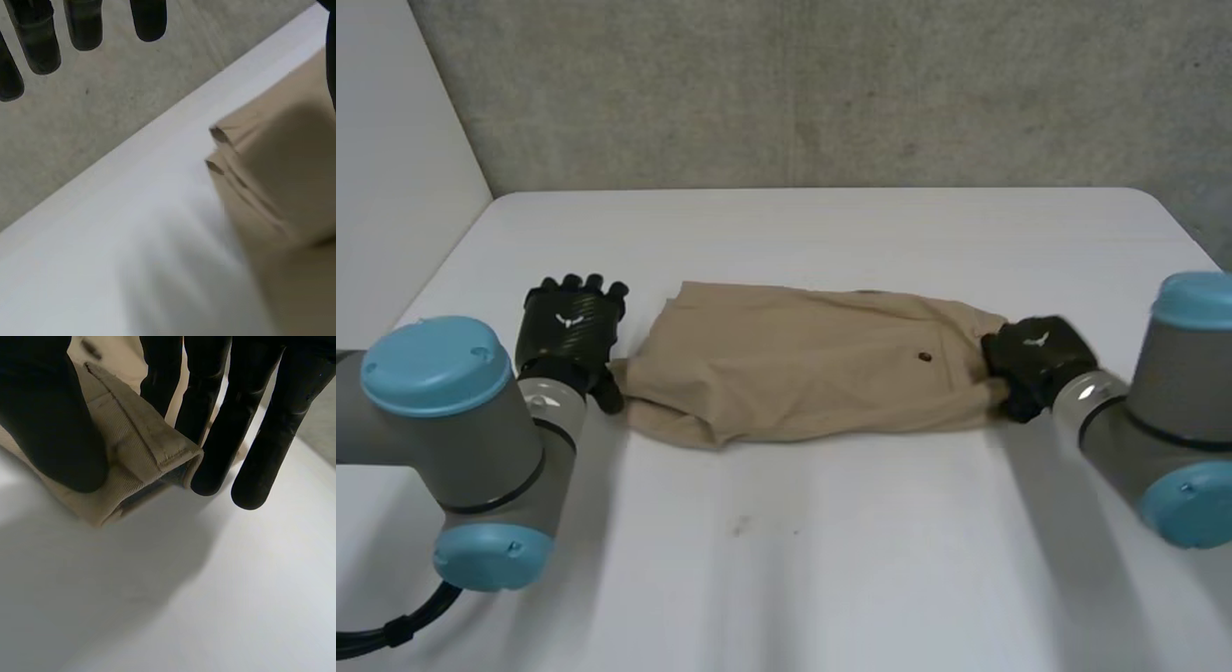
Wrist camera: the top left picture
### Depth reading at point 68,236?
Around 443 millimetres.

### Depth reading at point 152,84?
Around 647 millimetres.

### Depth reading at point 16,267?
Around 458 millimetres.

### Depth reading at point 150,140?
Around 561 millimetres.

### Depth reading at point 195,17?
Around 639 millimetres.

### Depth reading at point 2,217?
Around 639 millimetres.

